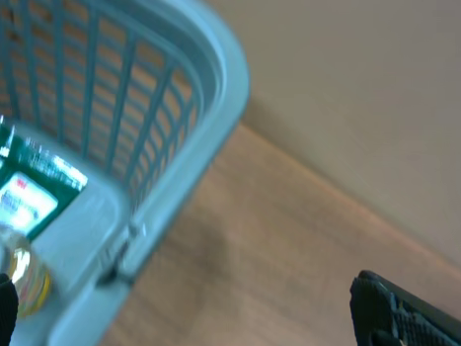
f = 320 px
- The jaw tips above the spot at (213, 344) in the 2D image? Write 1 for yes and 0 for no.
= 1
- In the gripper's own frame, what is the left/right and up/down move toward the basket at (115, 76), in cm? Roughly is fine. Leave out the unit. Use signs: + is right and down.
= [-6, -3]
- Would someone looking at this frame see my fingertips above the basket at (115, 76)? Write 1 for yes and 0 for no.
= 0
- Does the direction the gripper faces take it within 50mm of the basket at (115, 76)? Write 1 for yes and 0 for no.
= 0
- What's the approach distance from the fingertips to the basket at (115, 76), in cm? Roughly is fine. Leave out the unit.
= 21
